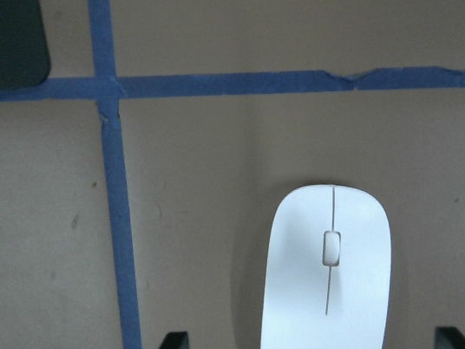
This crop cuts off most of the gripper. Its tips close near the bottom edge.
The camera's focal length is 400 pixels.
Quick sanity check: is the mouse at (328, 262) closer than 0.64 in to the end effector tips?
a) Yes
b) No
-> b
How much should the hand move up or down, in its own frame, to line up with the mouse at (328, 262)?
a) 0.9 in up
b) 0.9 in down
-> a
